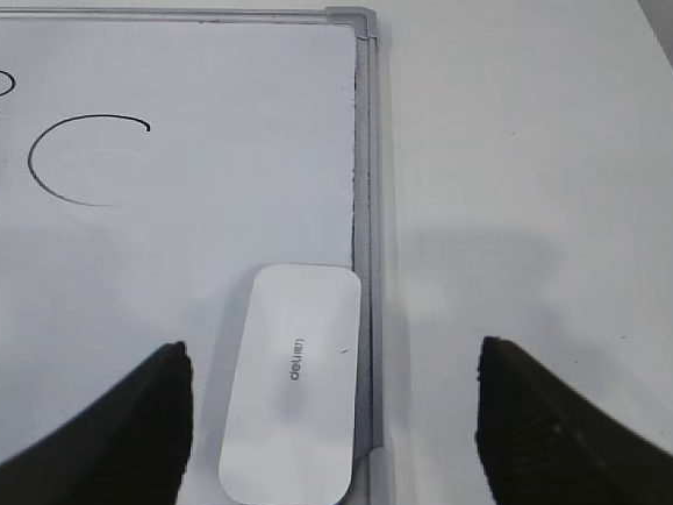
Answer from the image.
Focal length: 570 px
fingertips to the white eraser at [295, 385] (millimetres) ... 162
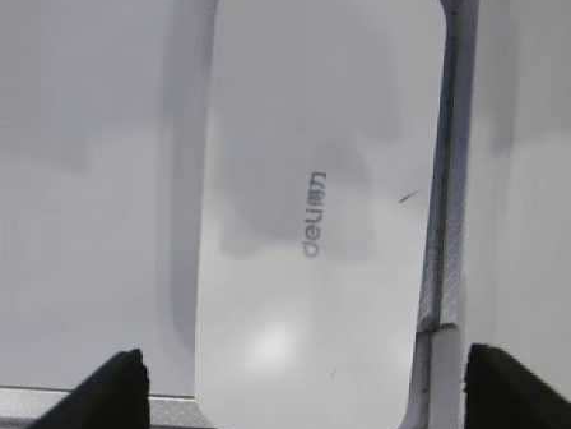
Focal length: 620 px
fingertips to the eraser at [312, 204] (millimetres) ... 60
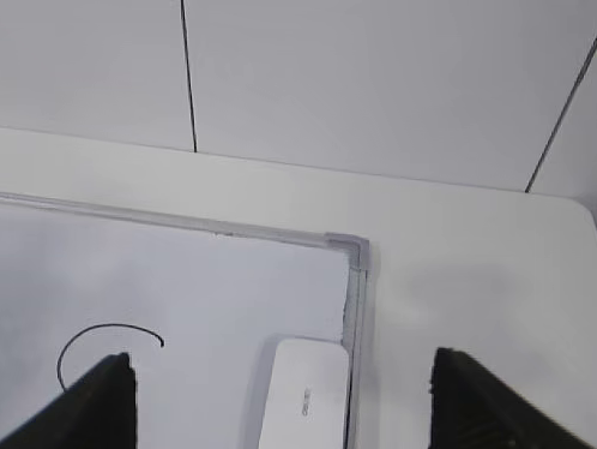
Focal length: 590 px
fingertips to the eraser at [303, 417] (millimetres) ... 337
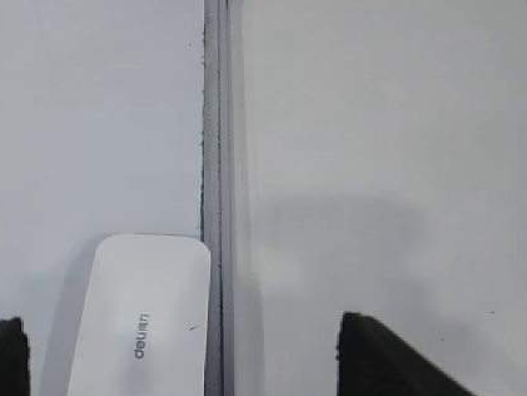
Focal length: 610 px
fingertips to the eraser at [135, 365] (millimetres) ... 162
